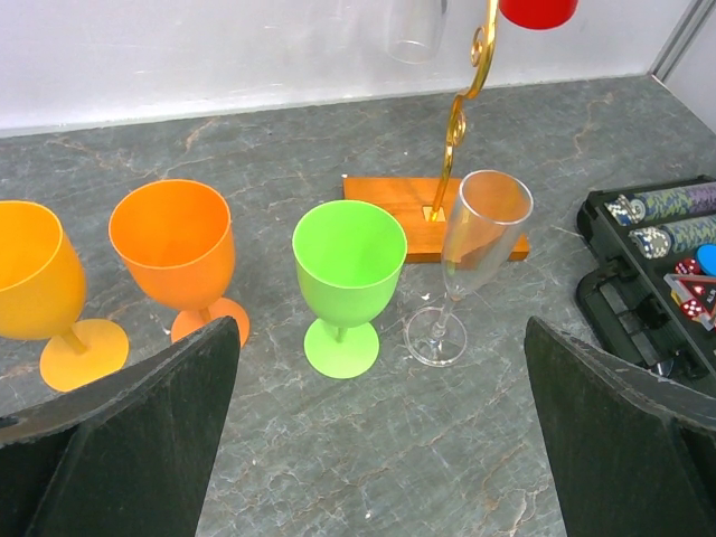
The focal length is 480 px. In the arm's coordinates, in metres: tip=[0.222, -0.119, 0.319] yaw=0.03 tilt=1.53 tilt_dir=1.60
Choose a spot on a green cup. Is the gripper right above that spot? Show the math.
Green cup: at (349, 239)
Going straight down, the gripper lands at: (343, 518)
Gap right in the image ≈ -0.009 m
Gap up in the image ≈ 0.188 m
Image right, in the arm's axes = (cos(yaw), sin(yaw)) = (cos(0.03), sin(0.03)) = (1.000, 0.030)
Image up, in the arm's axes = (-sin(yaw), cos(yaw)) = (-0.030, 1.000)
Move = gap right · image right + gap up · image up = -0.009 · (1.000, 0.030) + 0.188 · (-0.030, 1.000) = (-0.015, 0.188) m
New position = tip + move = (0.222, -0.119) + (-0.015, 0.188) = (0.207, 0.069) m
Length of the move = √((-0.015)² + 0.188²) = 0.189 m
Lined up (within 0.02 m)? 0.189 ≥ 0.02, so no
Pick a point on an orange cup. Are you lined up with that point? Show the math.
Orange cup: at (171, 218)
Going straight down, the gripper lands at: (343, 518)
Gap right in the image ≈ -0.153 m
Gap up in the image ≈ 0.192 m
Image right, in the arm's axes = (cos(yaw), sin(yaw)) = (cos(0.03), sin(0.03)) = (1.000, 0.030)
Image up, in the arm's axes = (-sin(yaw), cos(yaw)) = (-0.030, 1.000)
Move = gap right · image right + gap up · image up = -0.153 · (1.000, 0.030) + 0.192 · (-0.030, 1.000) = (-0.159, 0.187) m
New position = tip + move = (0.222, -0.119) + (-0.159, 0.187) = (0.063, 0.068) m
Length of the move = √((-0.159)² + 0.187²) = 0.245 m
Lined up (within 0.02 m)? 0.245 ≥ 0.02, so no
